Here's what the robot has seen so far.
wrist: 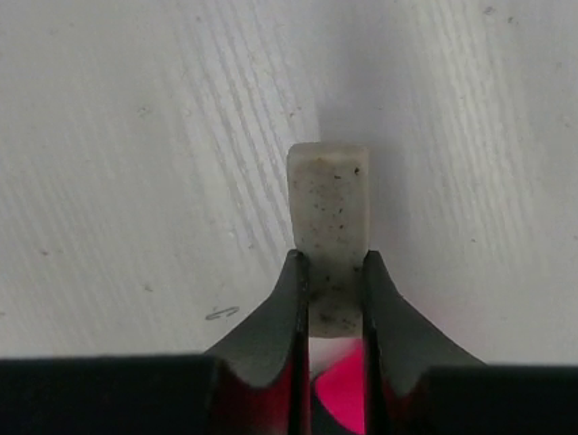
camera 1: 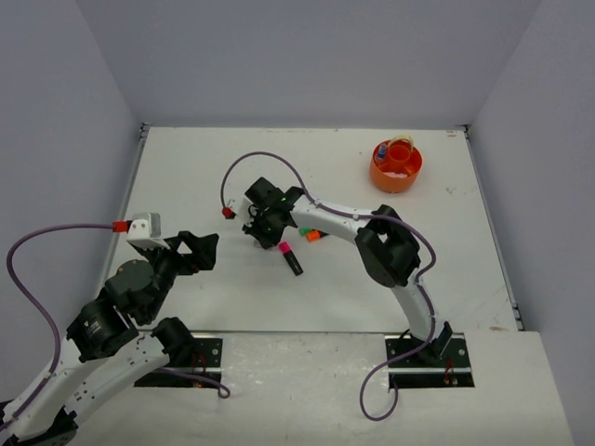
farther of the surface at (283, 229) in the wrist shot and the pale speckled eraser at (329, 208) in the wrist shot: The surface at (283, 229) in the wrist shot
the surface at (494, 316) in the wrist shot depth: 0.172 meters
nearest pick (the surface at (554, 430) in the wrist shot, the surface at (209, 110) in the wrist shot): The surface at (554, 430) in the wrist shot
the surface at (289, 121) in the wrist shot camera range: 0.155 meters
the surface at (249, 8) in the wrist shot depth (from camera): 0.144 meters
